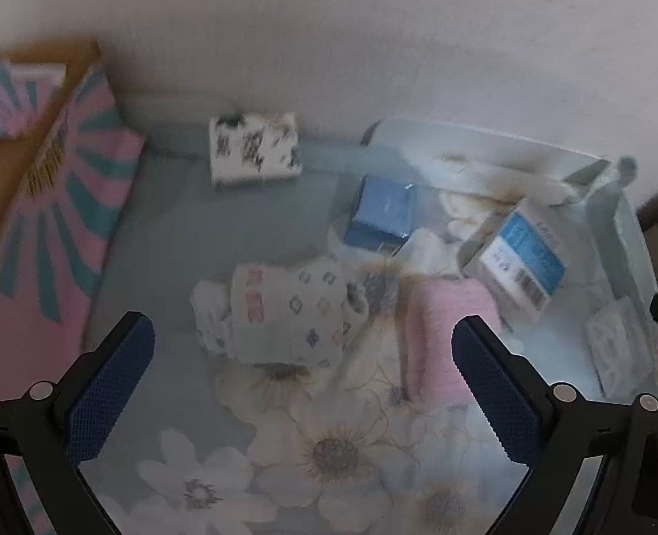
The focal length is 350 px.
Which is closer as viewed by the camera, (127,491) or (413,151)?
(127,491)

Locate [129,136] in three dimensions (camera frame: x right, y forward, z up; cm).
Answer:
(-14.2, 21.1, 9.0)

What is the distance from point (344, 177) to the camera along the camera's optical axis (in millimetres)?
253

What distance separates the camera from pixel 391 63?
7.38 inches

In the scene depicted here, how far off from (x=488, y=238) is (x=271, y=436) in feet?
0.67

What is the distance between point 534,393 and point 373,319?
14.7cm

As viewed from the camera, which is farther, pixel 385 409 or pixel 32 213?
pixel 385 409

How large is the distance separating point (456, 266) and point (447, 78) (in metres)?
0.13

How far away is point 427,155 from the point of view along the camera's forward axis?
0.26 m

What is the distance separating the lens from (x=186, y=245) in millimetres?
213

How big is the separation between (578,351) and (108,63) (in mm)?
395

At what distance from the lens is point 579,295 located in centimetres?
24.7

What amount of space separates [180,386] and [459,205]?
23.0 centimetres

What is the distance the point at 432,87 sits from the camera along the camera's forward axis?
20.5cm

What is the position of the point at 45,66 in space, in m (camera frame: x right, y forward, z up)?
(-0.174, 0.138, 0.118)

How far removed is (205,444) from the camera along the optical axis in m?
0.17

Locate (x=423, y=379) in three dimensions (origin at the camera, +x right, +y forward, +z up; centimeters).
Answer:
(5.5, 19.4, -6.6)

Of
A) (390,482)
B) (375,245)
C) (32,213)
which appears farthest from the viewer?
(375,245)

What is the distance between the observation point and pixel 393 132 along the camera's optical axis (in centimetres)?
24.2

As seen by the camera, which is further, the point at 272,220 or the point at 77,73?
the point at 272,220

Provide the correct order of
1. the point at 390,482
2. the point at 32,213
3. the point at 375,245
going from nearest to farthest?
1. the point at 32,213
2. the point at 390,482
3. the point at 375,245

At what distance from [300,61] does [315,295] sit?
136mm

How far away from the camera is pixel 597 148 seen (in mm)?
250
